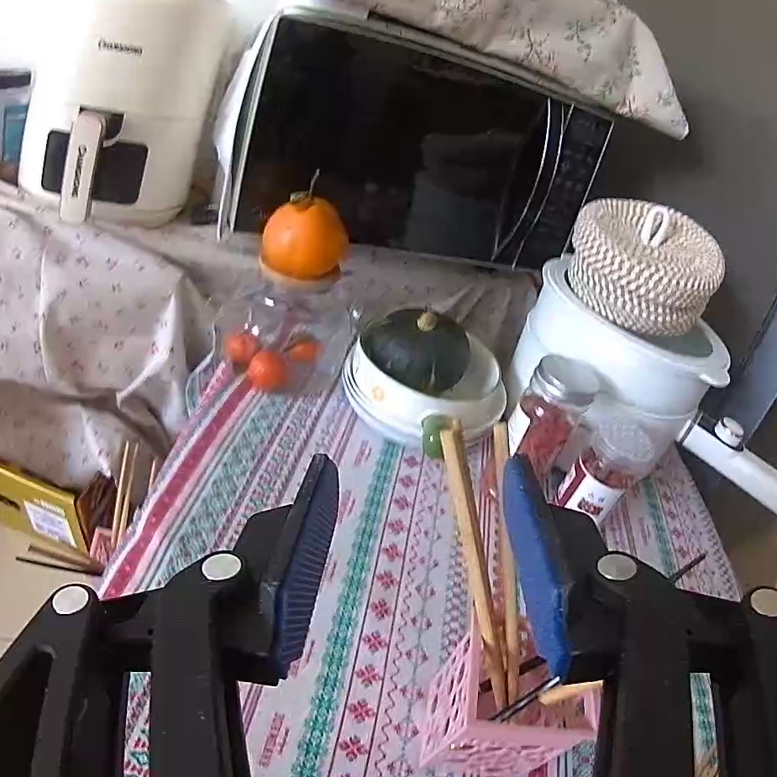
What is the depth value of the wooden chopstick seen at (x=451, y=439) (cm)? 24 centimeters
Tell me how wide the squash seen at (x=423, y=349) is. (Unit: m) 0.10 meters
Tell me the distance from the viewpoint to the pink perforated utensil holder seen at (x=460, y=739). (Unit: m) 0.21 meters
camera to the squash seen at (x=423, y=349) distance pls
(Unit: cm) 50 centimeters
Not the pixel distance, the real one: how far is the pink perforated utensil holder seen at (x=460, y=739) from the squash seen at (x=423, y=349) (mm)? 351 millimeters
